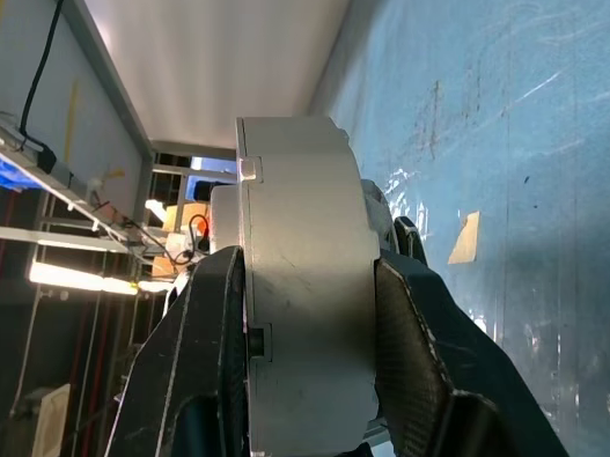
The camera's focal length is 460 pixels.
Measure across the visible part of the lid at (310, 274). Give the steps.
Actual size ≈ 7.6 cm
Edges: (302, 117), (320, 454)
Apparent size = √((320 − 302)² + (454 − 117)²) = 337 px
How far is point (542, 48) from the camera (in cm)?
19.7
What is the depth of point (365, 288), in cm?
8.6
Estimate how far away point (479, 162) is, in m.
0.239
